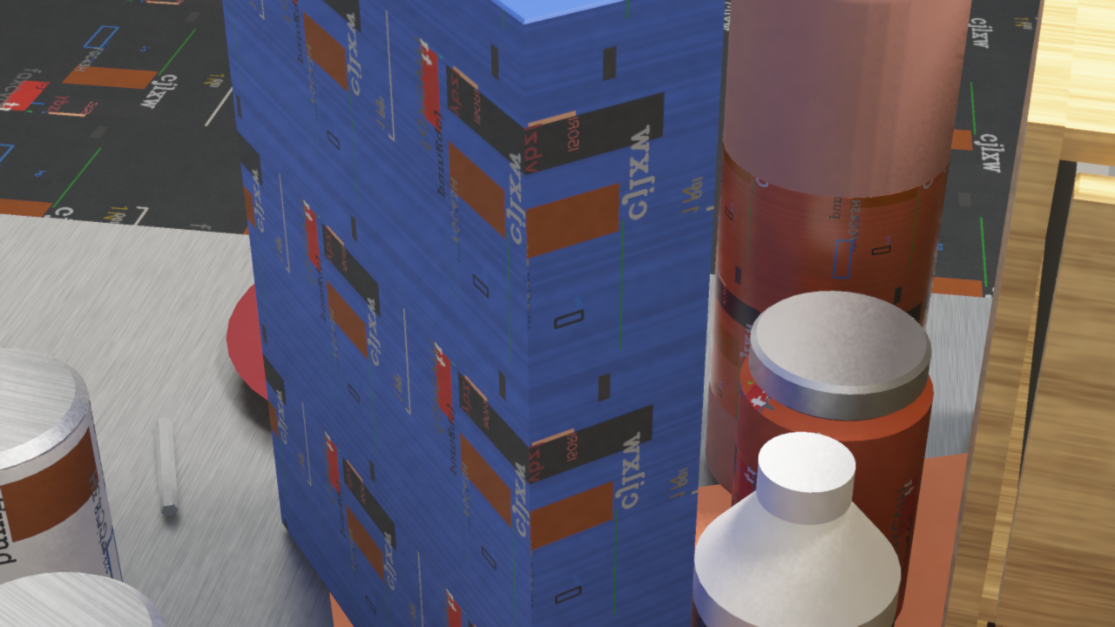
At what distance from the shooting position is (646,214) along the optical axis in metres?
0.459

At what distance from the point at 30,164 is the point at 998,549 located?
1.992 metres

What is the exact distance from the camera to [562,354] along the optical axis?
18.43 inches

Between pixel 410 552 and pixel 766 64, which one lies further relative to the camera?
pixel 766 64

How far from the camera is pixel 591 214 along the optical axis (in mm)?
449

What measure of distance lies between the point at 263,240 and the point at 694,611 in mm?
207

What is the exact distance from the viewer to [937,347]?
845 mm

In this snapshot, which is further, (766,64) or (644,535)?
(766,64)

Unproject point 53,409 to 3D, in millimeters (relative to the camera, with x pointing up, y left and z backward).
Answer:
(-34, 177, -621)

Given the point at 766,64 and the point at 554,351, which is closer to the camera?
the point at 554,351

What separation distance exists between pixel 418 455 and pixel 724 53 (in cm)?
207.5

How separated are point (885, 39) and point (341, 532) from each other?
10.54 inches

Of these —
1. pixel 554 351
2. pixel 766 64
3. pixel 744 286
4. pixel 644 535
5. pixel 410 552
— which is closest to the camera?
pixel 554 351

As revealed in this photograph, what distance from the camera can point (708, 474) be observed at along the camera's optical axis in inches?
30.12

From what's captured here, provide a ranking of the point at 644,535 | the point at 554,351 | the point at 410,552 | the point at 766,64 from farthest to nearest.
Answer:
the point at 766,64 > the point at 410,552 > the point at 644,535 > the point at 554,351

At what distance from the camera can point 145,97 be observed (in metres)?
2.454

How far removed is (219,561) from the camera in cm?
71.9

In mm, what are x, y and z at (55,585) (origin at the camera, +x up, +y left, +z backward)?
(-84, 155, -545)

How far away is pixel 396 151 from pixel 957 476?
14.08 inches

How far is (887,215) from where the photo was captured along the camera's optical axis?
0.658m

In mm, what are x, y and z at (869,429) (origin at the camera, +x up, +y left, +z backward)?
(-40, -108, -612)

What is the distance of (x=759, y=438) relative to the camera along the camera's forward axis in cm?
63.0

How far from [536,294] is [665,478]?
0.291 feet
